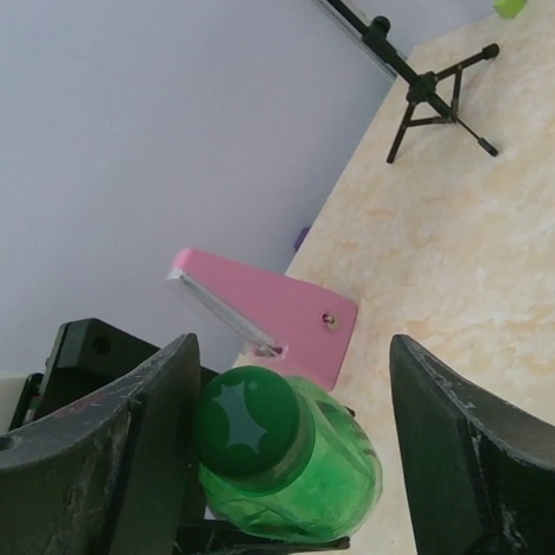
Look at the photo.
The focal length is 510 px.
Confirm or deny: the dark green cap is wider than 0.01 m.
yes
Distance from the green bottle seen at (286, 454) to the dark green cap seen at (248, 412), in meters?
Best guess: 0.014 m.
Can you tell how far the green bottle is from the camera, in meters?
Maybe 0.126 m.
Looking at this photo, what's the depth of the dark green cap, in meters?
Roughly 0.127 m from the viewpoint.
